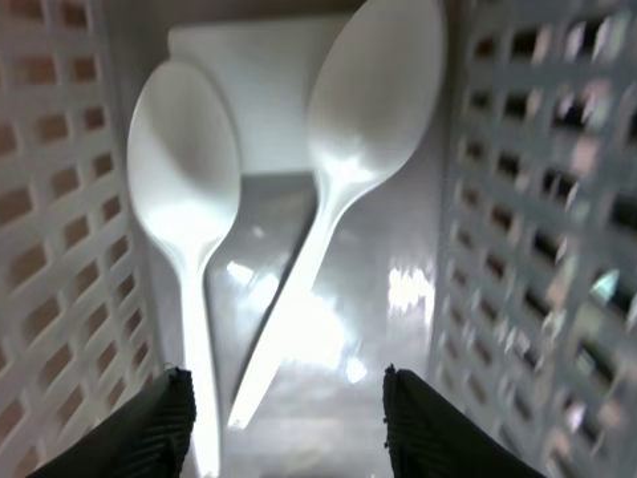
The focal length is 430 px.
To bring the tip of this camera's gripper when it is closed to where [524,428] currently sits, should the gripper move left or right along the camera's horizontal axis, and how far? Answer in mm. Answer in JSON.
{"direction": "right", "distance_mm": 58}

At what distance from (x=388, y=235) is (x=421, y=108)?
43 mm

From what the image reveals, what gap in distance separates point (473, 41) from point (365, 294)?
0.285 ft

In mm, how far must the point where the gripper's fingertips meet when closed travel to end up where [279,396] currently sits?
87

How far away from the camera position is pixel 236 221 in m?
0.147

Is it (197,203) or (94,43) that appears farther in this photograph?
(197,203)

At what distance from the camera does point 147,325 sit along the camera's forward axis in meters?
0.152

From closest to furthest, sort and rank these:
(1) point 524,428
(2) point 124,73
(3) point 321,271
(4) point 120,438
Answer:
1. (4) point 120,438
2. (1) point 524,428
3. (2) point 124,73
4. (3) point 321,271

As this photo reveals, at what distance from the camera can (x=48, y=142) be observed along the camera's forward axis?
9.7 centimetres

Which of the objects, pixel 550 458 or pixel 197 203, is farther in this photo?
pixel 197 203

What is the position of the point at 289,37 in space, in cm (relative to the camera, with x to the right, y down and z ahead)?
(-0.9, -5.9, 12.6)

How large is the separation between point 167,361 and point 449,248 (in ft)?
0.379

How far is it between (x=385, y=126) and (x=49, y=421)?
0.122 metres

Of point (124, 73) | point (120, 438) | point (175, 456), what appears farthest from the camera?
point (124, 73)

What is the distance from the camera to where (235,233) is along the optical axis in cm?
14.9

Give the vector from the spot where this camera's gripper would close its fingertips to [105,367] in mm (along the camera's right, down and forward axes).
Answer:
(-54, 4, 27)

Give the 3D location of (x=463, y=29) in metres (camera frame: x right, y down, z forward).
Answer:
(0.041, -0.059, 0.124)

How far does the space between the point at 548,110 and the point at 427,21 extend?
0.167ft

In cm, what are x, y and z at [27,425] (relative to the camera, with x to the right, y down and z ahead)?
(-6.4, 4.1, 8.9)

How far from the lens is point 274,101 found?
13.3 cm

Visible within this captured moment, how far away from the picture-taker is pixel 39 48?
0.094m

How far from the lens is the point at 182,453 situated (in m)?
0.088

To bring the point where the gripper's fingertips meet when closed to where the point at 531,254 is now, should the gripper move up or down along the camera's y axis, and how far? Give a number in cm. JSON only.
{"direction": "up", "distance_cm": 3.0}

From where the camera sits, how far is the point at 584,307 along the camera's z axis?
0.277 ft

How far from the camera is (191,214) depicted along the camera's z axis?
0.471 feet

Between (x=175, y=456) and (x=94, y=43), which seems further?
(x=94, y=43)
